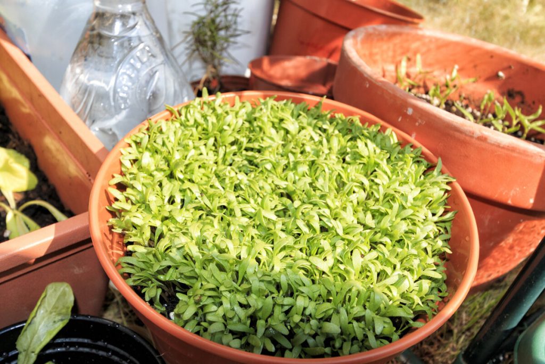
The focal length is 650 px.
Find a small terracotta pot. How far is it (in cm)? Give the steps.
Pixel: (292, 74)
Endpoints: (250, 71), (334, 76)
Apparent size = sqrt((334 - 250)**2 + (76 - 71)**2) = 84 px
Actual size ~ 9.5 cm
Distance from the camera = focal length * actual size / apparent size = 650 * 9.5 / 84 = 73.5 cm
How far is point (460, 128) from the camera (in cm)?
45.9
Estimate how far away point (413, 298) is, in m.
0.392
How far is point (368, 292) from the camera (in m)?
0.387
